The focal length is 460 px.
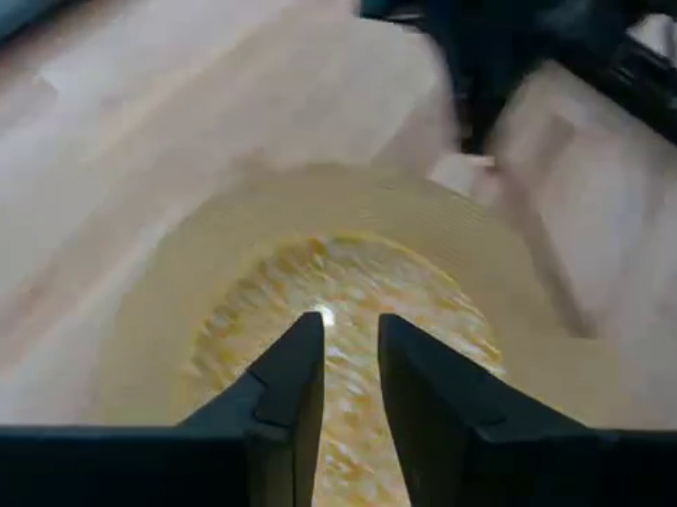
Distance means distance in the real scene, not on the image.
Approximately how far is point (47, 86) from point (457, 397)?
1.284ft

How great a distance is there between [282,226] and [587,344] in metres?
0.263

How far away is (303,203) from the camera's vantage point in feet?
1.173

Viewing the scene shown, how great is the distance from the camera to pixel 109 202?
0.317 meters

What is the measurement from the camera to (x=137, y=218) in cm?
31.8

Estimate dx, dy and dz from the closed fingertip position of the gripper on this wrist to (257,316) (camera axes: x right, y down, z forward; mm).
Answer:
(-59, 23, 204)

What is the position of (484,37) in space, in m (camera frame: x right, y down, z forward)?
(0.075, -0.112, 0.241)

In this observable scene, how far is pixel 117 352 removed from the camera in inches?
11.19

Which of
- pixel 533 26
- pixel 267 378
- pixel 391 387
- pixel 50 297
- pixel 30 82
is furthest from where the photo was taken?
pixel 30 82

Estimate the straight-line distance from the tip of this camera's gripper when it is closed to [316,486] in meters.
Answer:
0.215

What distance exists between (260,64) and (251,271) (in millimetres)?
191

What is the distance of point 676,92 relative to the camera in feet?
1.624

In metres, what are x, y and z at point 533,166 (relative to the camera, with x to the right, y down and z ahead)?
(0.180, -0.080, 0.435)

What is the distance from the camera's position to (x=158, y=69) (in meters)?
0.366

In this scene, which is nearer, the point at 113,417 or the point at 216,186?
the point at 113,417

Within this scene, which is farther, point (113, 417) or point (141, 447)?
point (113, 417)

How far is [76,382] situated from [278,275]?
0.147 m

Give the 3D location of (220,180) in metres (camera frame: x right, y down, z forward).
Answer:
(-0.091, -0.056, 0.346)

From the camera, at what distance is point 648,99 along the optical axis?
0.482 meters

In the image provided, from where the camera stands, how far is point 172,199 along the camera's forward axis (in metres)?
0.330

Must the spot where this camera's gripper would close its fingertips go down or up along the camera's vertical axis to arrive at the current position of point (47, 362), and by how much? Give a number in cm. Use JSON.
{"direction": "down", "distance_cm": 4.8}

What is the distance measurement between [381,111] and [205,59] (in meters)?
0.159

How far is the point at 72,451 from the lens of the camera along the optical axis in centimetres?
3.2

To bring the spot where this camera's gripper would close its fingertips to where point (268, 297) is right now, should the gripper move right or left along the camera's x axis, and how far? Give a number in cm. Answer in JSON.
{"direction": "left", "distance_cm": 5.2}

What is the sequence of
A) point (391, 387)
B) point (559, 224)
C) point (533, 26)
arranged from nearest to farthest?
point (391, 387), point (533, 26), point (559, 224)

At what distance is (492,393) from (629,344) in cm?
39.4
